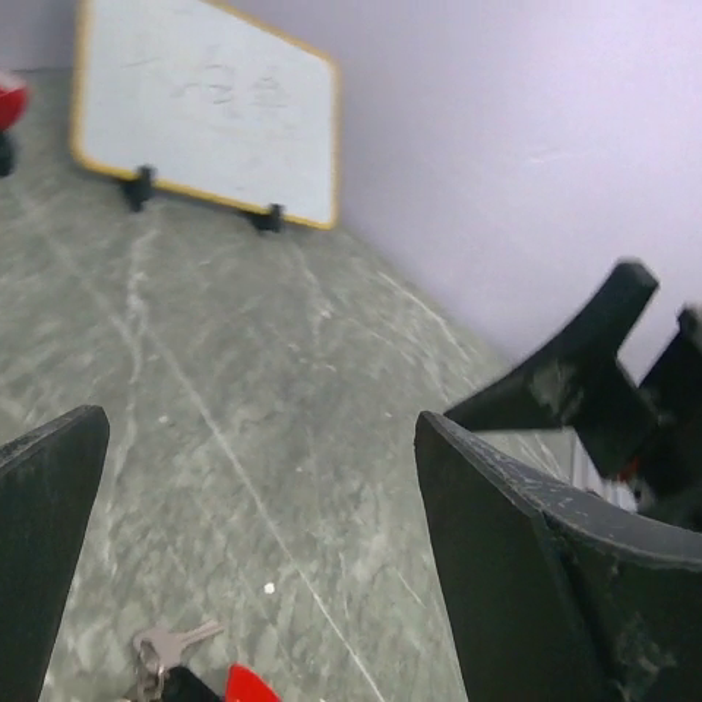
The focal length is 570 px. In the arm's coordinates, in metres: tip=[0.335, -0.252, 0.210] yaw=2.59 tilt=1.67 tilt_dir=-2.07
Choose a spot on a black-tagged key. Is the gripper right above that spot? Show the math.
Black-tagged key: at (177, 676)
Where the gripper would land: (81, 664)
Offset right in the picture ≈ 0.047 m
Offset up in the picture ≈ 0.001 m
Picture right, in the arm's axes = (cos(yaw), sin(yaw)) = (cos(2.59), sin(2.59)) = (-0.852, 0.524)
Picture up, in the arm's axes = (-sin(yaw), cos(yaw)) = (-0.524, -0.852)
Move = offset right · picture right + offset up · picture up = 0.047 · (-0.852, 0.524) + 0.001 · (-0.524, -0.852) = (-0.041, 0.024) m
New position = tip + move = (0.335, -0.252) + (-0.041, 0.024) = (0.294, -0.228) m
Distance to move = √((-0.041)² + 0.024²) = 0.048 m
Lined up (within 0.02 m)? 0.048 ≥ 0.02, so no
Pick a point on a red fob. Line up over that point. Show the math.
Red fob: at (2, 95)
Where the gripper would land: (81, 664)
Offset right in the picture ≈ -0.172 m
Offset up in the picture ≈ 0.335 m
Picture right, in the arm's axes = (cos(yaw), sin(yaw)) = (cos(2.59), sin(2.59)) = (-0.852, 0.524)
Picture up, in the arm's axes = (-sin(yaw), cos(yaw)) = (-0.524, -0.852)
Move = offset right · picture right + offset up · picture up = -0.172 · (-0.852, 0.524) + 0.335 · (-0.524, -0.852) = (-0.029, -0.376) m
New position = tip + move = (0.335, -0.252) + (-0.029, -0.376) = (0.306, -0.628) m
Distance to move = √((-0.029)² + (-0.376)²) = 0.377 m
Lined up before the move (within 0.02 m)? 0.377 ≥ 0.02, so no
